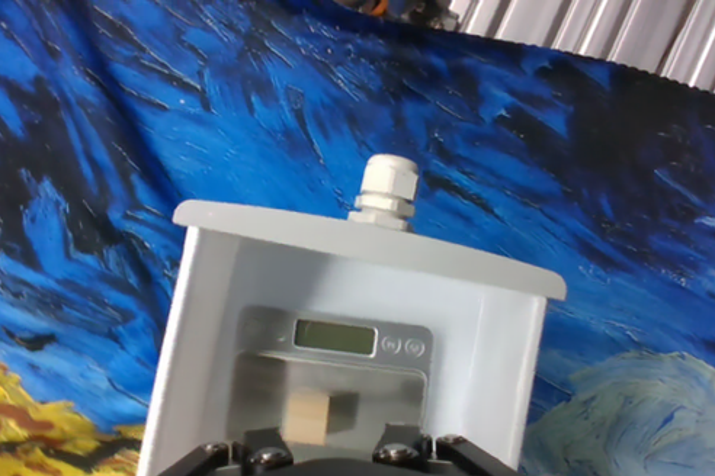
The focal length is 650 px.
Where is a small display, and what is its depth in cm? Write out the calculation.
Location: (326, 335)
Endpoints: (296, 332), (374, 342)
Size in pixels = sqrt((374 - 296)^2 + (342 - 332)^2) = 79 px
Real size: about 4.1 cm
Depth = focal length * real size / size in pixels = 650 * 4.1 / 79 = 33.7 cm
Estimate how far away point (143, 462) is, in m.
0.273
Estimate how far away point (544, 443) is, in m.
0.457
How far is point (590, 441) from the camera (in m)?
0.457
